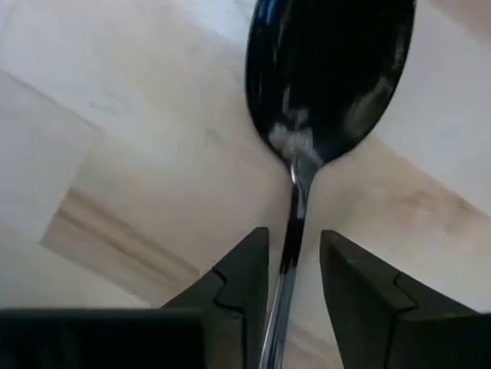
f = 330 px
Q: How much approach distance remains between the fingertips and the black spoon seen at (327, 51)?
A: ~0.007m
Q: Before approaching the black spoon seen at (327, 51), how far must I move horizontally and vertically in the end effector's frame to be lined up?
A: 0.008m right, then 0.058m up
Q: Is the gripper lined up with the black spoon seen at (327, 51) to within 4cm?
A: no
